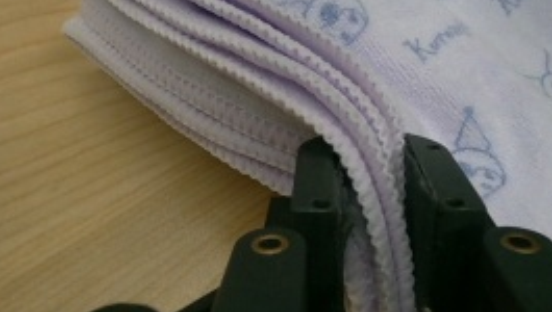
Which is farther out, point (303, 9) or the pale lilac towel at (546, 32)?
pale lilac towel at (546, 32)
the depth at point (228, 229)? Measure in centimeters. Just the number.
14.2
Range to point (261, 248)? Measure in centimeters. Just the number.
7.1
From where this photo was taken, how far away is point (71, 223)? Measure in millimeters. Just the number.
138
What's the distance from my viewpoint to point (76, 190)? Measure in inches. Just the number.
5.7
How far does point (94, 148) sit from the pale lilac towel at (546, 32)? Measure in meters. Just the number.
0.165
